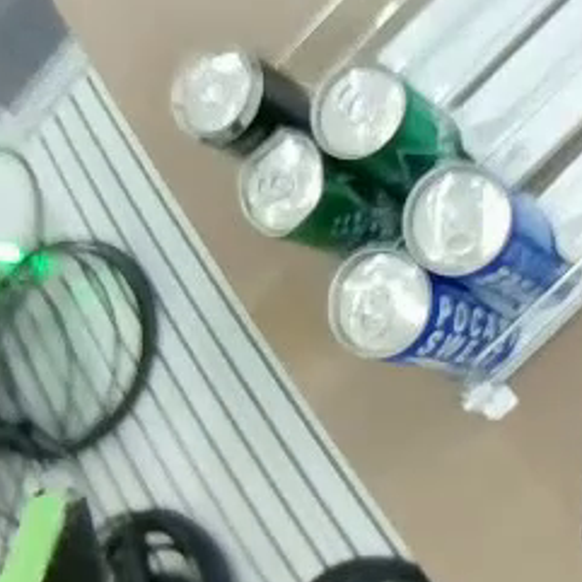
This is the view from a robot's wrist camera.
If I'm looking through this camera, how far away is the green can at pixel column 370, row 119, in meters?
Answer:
0.419
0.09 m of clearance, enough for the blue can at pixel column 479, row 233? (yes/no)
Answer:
yes
